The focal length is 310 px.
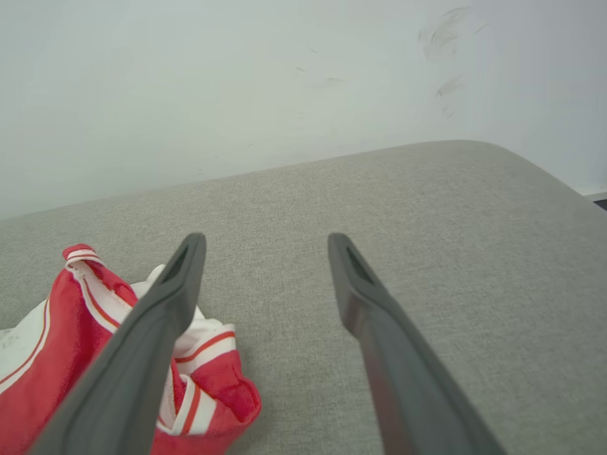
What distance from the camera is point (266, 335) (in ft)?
0.723

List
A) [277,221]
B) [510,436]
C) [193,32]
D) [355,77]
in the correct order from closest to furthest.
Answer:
[510,436] < [277,221] < [193,32] < [355,77]

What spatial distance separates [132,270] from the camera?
0.279m

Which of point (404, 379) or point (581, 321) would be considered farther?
point (581, 321)

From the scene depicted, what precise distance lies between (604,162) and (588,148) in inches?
2.82

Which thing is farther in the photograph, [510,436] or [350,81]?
[350,81]

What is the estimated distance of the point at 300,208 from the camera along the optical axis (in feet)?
1.110

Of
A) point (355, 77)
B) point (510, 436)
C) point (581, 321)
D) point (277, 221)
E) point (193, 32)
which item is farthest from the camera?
point (355, 77)

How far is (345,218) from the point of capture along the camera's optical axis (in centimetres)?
31.7

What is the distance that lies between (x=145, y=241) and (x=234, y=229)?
3.96 inches

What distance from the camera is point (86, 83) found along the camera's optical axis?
466mm

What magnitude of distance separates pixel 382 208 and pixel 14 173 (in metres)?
0.689

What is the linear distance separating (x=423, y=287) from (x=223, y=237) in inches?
7.33

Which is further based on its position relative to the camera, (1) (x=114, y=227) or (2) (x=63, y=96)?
(2) (x=63, y=96)

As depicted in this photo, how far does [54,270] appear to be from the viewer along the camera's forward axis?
0.955 ft

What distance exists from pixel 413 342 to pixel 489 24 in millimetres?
632

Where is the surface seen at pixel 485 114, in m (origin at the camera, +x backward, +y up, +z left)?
(-0.616, 0.214, -0.341)

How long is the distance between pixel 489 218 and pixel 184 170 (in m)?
0.502

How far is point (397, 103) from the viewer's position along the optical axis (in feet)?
1.884

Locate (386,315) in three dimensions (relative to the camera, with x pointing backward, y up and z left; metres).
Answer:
(-0.080, -0.022, -0.020)

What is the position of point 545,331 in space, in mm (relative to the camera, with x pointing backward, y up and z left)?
(-219, -69, -159)

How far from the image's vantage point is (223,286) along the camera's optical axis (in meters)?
0.255

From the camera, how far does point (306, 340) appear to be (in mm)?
217
